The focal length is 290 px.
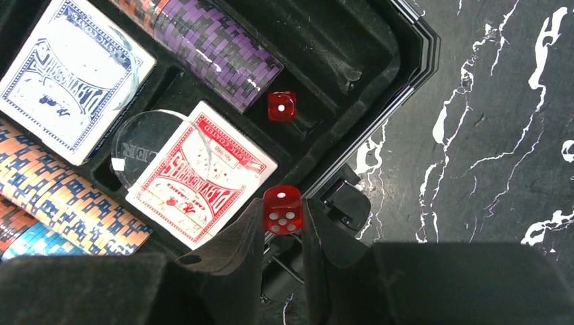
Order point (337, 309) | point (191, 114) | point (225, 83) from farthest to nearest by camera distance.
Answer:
point (191, 114) → point (225, 83) → point (337, 309)

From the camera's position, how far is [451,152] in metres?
0.221

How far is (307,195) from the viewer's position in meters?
0.178

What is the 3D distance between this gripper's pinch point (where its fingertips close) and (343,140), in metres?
0.056

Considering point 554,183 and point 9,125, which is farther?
point 554,183

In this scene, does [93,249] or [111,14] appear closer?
[111,14]

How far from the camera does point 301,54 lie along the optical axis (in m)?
0.193

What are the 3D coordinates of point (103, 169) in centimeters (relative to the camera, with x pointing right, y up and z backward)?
(-13.3, -0.3, -21.2)

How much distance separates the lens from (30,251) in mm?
200

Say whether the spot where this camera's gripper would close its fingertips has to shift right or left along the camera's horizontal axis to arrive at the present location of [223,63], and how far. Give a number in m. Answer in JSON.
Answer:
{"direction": "left", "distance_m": 0.034}

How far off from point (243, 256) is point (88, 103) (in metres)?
0.172

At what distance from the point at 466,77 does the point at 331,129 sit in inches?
4.43

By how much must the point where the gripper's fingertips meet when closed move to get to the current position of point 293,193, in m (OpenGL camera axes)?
(0.005, 0.006, 0.007)

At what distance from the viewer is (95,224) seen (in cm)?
19.5

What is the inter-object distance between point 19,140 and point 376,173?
0.250 metres

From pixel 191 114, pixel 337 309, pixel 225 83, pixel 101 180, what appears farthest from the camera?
pixel 101 180

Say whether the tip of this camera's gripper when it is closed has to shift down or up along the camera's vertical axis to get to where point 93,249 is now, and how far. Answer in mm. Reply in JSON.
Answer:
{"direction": "down", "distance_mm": 38}

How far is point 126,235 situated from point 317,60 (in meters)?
0.177

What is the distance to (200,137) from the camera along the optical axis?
18.7 centimetres

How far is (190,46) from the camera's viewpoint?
0.161 meters

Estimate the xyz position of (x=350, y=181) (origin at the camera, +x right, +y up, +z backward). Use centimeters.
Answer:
(3.9, -1.0, -18.4)

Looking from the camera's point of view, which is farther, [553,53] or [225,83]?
[553,53]

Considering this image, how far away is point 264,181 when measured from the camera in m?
0.199

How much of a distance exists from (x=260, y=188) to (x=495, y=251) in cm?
17.2

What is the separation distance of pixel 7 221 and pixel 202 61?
0.585ft

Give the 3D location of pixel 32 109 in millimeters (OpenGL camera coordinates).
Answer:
(-166, 36, -188)

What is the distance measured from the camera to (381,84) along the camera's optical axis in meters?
0.171
